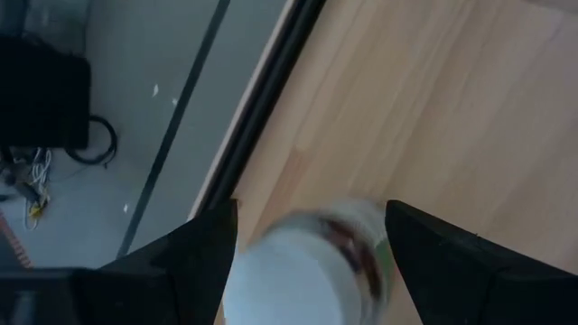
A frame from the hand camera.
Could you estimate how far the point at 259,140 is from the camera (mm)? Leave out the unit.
276

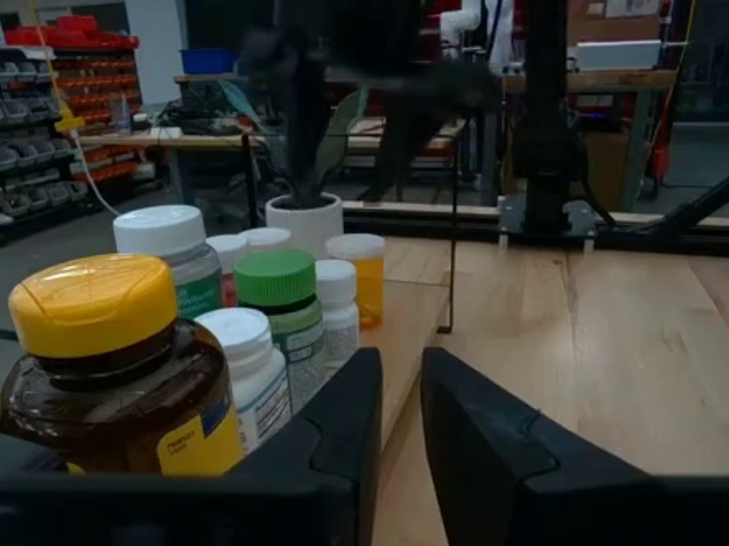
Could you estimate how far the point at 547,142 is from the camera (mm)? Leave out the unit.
652

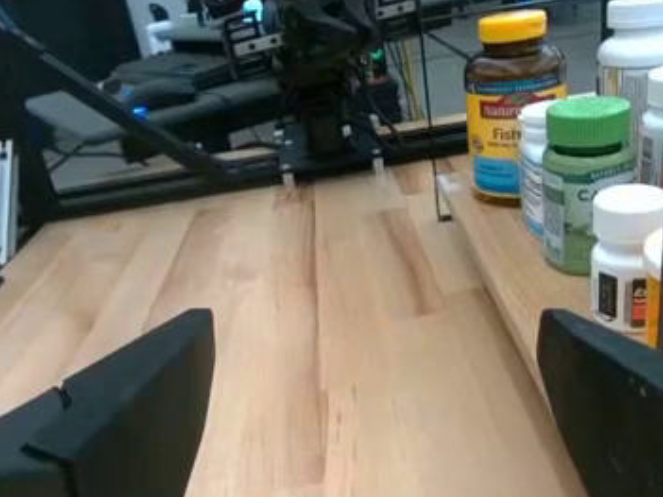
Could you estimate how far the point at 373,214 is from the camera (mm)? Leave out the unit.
620

